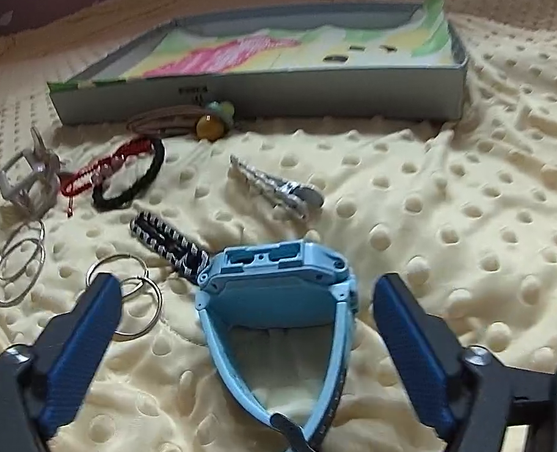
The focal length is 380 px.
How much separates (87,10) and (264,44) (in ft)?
3.308

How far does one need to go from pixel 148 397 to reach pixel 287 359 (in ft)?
0.173

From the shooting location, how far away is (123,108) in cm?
26.9

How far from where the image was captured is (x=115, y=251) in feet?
0.563

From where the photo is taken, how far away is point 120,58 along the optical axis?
37.5cm

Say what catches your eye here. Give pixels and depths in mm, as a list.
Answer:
- box lid (259,85): 224 mm

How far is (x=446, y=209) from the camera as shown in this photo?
151 millimetres

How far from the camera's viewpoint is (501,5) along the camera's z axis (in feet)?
1.355

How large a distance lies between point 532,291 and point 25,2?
1.768 meters

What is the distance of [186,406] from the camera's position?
121 mm

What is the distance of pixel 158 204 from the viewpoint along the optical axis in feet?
0.627

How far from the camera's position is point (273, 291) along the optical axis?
0.124 m

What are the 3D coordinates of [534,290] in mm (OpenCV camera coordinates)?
(95, 27, 115)

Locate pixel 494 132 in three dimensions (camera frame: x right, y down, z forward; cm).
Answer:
(13.5, -5.3, 19.9)

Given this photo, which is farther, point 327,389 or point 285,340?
point 285,340

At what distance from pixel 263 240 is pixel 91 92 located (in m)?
0.213

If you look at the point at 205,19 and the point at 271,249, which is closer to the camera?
the point at 271,249

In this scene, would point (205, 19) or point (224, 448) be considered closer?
point (224, 448)
